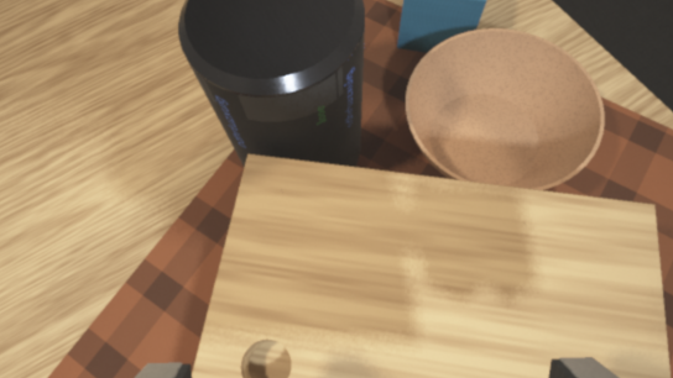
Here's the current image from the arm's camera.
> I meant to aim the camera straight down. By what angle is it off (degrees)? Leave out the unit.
24
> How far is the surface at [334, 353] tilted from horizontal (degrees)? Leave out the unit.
0
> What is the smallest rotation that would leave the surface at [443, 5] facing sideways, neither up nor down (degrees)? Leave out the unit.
0
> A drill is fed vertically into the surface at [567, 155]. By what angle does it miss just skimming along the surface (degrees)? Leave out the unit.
27
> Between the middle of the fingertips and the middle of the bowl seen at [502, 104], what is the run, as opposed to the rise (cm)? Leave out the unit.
16
